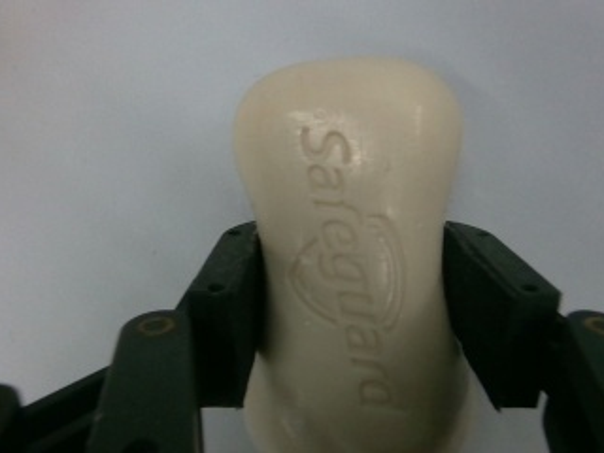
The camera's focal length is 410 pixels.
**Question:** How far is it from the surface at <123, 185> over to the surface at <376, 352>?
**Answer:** Roughly 7.9 centimetres.

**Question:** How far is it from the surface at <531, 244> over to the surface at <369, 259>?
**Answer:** Roughly 5.3 centimetres.

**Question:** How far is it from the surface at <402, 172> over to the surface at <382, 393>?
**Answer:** Roughly 4.1 centimetres.

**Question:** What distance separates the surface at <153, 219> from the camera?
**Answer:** Roughly 11.0 centimetres.

